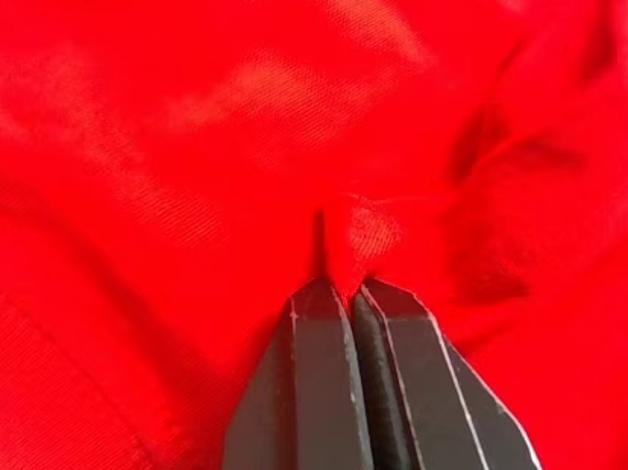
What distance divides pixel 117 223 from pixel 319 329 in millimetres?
35

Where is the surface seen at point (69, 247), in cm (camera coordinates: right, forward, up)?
(-3.6, 8.5, -0.2)

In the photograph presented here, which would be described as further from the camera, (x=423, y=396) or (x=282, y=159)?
(x=282, y=159)

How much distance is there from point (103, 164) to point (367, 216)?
0.139 ft

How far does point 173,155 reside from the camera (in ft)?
0.306

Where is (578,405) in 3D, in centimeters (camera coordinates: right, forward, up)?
(4.2, 9.7, -2.7)

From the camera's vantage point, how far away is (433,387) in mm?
67

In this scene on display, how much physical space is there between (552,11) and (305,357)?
0.097 meters

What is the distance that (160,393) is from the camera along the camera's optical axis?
8.2cm

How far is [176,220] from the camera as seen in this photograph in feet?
0.297

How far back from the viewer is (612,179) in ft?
0.333

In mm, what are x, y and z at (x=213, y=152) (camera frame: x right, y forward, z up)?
(-16, 96, 13)

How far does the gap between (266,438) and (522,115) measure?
0.256 ft

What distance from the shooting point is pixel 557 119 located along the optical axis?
0.354 feet

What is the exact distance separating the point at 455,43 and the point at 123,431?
0.301 ft

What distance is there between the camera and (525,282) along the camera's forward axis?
9.9 centimetres

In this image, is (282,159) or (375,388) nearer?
(375,388)

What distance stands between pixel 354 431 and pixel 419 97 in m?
0.069

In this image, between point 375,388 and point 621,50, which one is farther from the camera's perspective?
point 621,50

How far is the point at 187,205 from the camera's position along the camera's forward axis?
0.092 metres

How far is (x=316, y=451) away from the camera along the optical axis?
6.0cm
